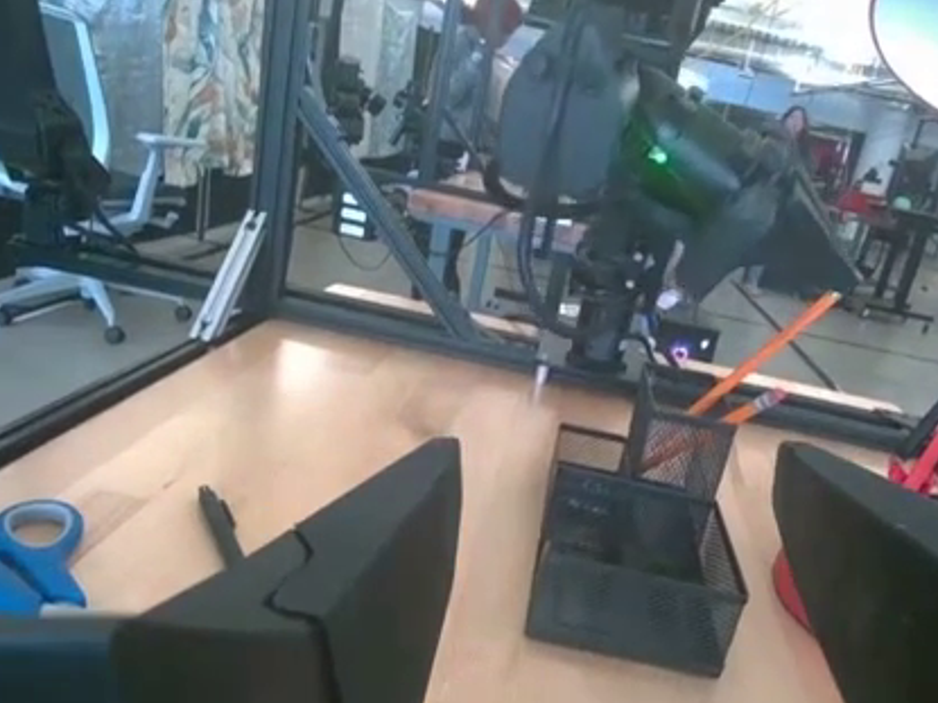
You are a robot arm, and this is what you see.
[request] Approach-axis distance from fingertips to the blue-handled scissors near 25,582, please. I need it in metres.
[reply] It's 0.193 metres.
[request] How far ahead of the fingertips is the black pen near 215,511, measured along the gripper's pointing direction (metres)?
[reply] 0.275 metres forward.
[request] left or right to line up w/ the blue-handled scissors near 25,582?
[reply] Hmm, left.
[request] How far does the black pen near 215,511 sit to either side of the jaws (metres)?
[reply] Roughly 0.200 metres to the left for the black pen near 215,511.
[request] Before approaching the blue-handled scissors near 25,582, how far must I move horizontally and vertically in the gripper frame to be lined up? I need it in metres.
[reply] The alignment correction needed for the blue-handled scissors near 25,582 in gripper coordinates is 0.257 metres to the left and 0.166 metres down.
